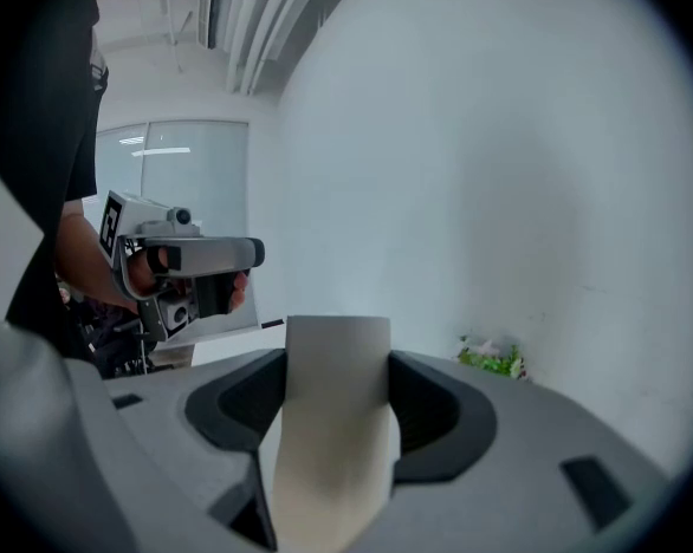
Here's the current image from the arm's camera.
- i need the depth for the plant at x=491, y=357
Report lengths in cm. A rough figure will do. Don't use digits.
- Twenty-five centimetres.
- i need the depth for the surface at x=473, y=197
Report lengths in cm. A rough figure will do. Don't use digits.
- Thirty centimetres.
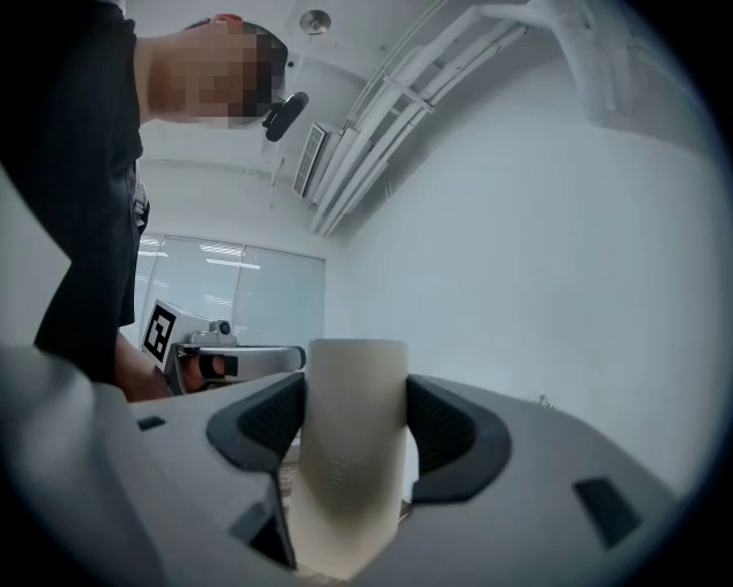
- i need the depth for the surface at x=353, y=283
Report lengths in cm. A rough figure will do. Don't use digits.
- Two hundred fifteen centimetres.
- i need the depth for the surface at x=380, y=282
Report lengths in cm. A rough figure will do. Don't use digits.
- One hundred sixty-five centimetres.
